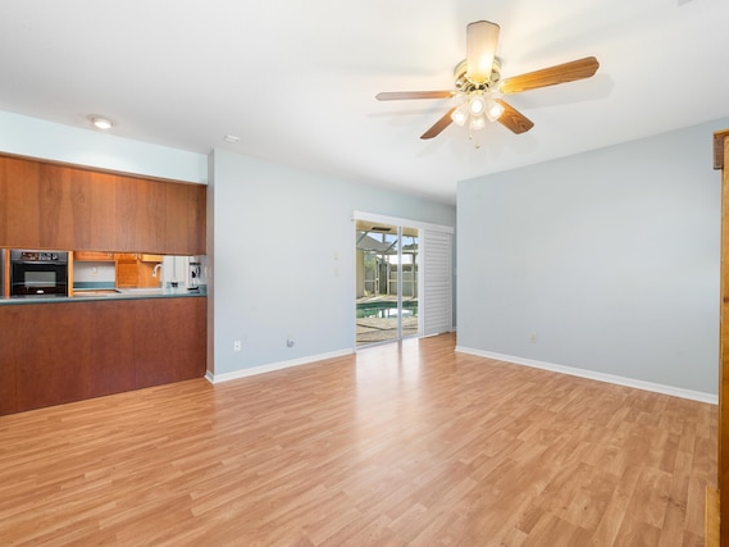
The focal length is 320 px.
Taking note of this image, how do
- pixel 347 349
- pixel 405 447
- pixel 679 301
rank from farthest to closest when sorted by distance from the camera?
pixel 347 349
pixel 679 301
pixel 405 447

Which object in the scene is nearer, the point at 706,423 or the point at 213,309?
the point at 706,423

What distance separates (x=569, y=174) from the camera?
12.0 ft

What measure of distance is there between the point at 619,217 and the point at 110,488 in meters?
4.77

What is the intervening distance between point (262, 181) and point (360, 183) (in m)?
1.55

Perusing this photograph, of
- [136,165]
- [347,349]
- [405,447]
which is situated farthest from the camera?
[347,349]

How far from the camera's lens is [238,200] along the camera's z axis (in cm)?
381

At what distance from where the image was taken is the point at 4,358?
9.57ft

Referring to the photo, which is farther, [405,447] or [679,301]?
[679,301]

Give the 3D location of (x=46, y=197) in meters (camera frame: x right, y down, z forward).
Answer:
(-2.96, -0.71, 3.18)

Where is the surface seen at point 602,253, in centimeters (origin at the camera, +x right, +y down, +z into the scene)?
(265, -23, 341)

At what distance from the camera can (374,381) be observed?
359cm

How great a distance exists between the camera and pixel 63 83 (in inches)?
95.8

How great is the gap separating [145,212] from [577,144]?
4.73 m

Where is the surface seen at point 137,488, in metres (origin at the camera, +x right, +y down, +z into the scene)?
(-1.27, 1.22, 1.89)

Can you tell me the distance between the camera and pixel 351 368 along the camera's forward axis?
410 cm

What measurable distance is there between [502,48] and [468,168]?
2.39 meters

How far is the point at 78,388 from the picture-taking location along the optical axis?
3203 millimetres

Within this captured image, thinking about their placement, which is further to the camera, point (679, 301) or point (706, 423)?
point (679, 301)

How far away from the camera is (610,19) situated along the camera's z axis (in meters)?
1.63

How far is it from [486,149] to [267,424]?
349cm

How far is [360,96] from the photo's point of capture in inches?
97.4

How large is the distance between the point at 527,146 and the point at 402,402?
9.82 feet
